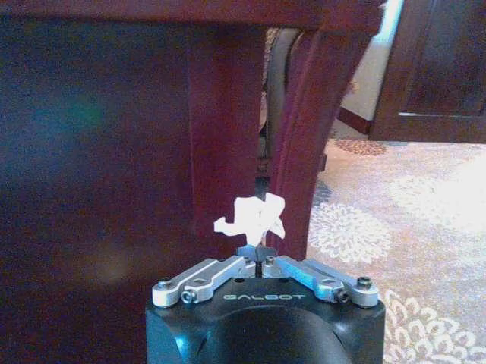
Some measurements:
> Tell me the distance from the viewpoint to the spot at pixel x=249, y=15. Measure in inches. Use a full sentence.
Looking through the camera, the spot at pixel x=249, y=15 is about 11.0 inches away.
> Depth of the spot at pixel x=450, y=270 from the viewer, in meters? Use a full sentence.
Measured from the camera, the spot at pixel x=450, y=270 is 0.912 meters away.
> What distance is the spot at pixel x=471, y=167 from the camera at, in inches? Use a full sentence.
The spot at pixel x=471, y=167 is at a depth of 61.3 inches.
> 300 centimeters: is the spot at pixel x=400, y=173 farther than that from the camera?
No
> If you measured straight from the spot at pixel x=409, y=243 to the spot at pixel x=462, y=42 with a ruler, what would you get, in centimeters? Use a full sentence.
The 3D distance between the spot at pixel x=409, y=243 and the spot at pixel x=462, y=42 comes to 128.0 centimeters.
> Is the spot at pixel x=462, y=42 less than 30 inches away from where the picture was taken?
No
